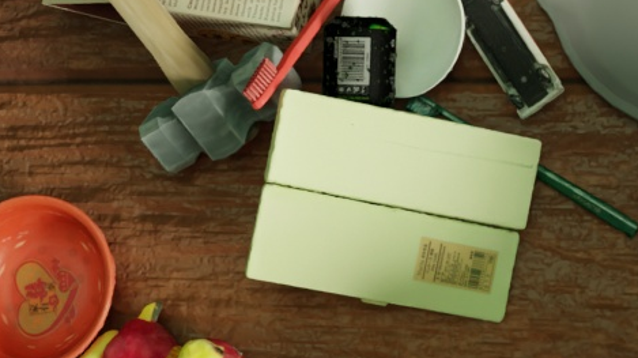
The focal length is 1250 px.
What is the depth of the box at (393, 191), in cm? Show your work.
Edge pixels: (265, 176), (526, 227)
Real size ≈ 18.3 cm
Size in pixels = √((526 − 265)² + (227 − 176)²) = 266 px
Depth = focal length × real size / size in pixels = 1250 × 18.3 / 266 = 86.0 cm
